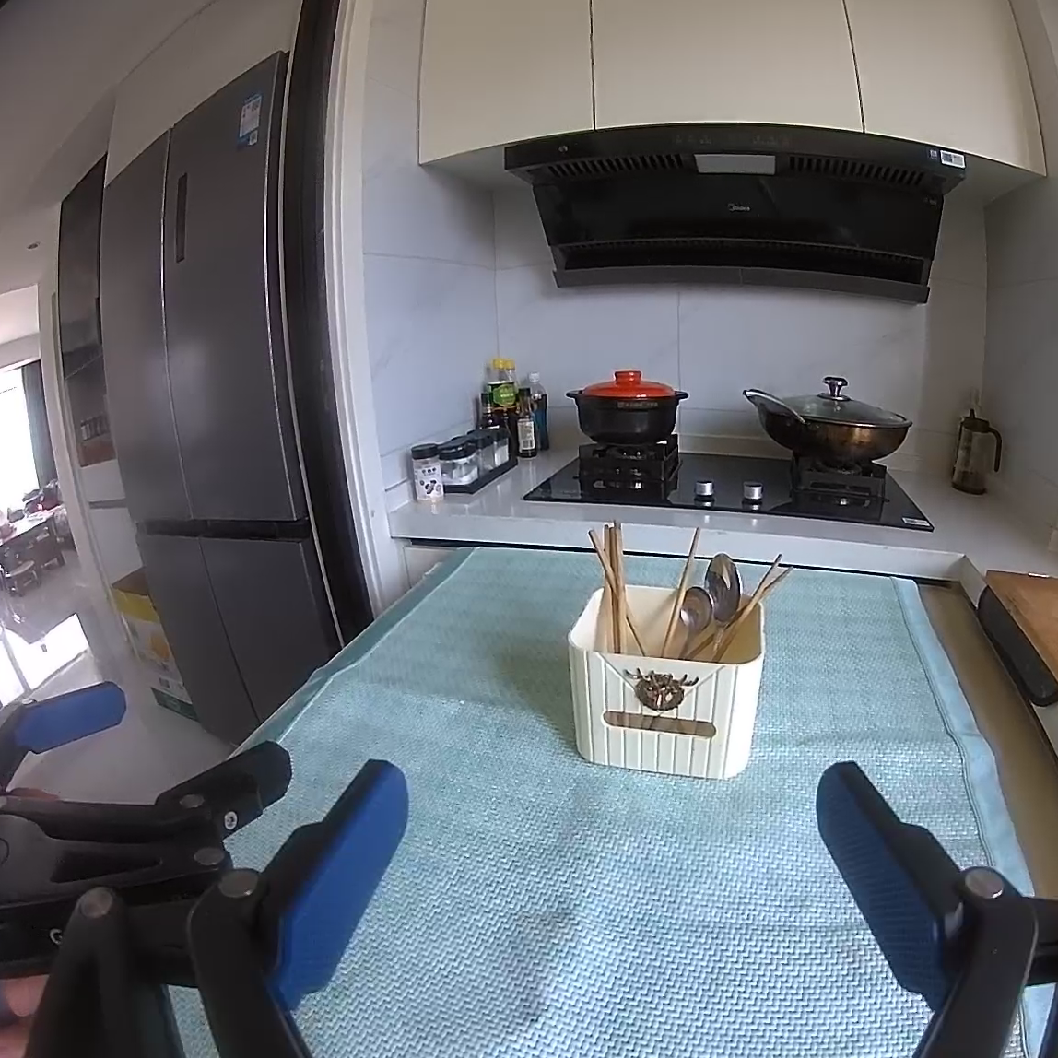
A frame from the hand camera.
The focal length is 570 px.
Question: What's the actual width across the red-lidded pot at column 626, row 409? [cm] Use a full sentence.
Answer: The width across the red-lidded pot at column 626, row 409 works out to 20.3 centimeters.

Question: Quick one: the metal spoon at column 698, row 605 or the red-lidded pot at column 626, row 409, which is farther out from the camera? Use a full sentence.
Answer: Of the pair the red-lidded pot at column 626, row 409 and the metal spoon at column 698, row 605, the one farther out is the red-lidded pot.

